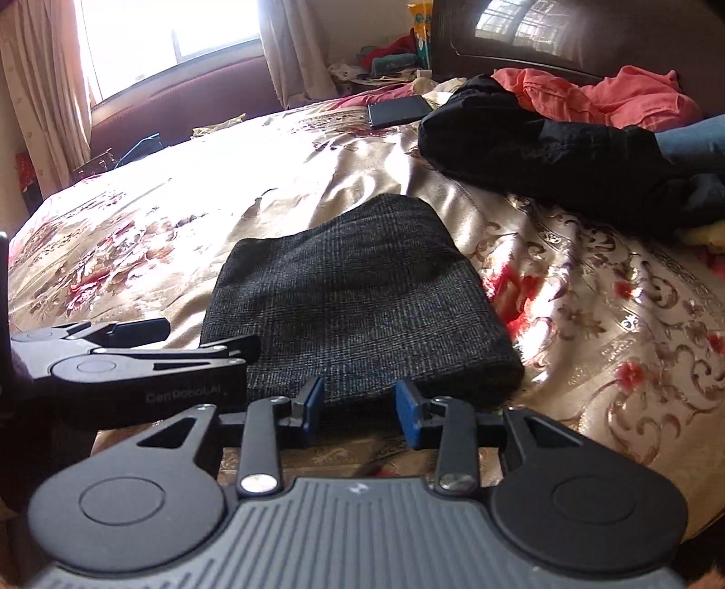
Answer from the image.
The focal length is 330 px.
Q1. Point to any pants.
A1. (x=357, y=295)

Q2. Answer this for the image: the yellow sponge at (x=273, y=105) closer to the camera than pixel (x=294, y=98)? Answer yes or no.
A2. Not in this picture

